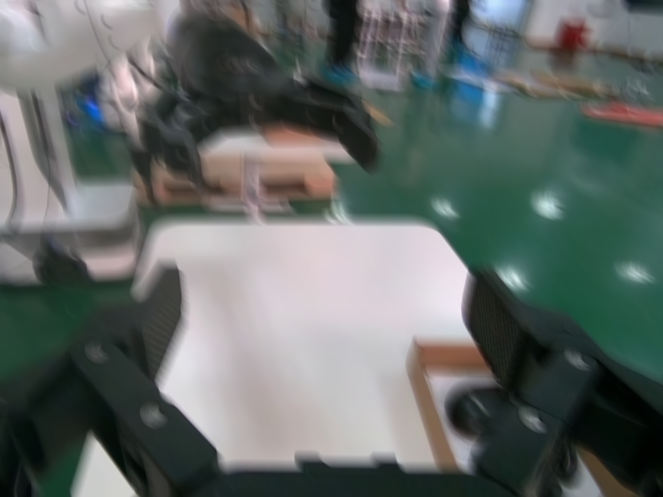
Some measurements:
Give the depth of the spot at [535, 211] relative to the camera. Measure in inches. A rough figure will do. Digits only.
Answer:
109
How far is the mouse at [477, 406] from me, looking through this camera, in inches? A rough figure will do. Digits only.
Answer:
21
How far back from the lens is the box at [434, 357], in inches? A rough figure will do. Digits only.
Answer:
23
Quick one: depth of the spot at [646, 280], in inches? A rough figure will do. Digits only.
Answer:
88
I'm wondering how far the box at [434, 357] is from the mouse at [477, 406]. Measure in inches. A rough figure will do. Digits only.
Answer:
3
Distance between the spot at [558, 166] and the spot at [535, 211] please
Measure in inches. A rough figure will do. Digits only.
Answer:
32
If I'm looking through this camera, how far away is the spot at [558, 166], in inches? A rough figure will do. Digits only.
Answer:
132
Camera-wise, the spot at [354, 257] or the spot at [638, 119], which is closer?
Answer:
spot at [354, 257]
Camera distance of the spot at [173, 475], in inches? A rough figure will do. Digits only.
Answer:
3
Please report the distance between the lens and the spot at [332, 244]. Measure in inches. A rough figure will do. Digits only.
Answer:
34
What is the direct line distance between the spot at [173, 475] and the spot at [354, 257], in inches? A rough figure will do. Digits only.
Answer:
30
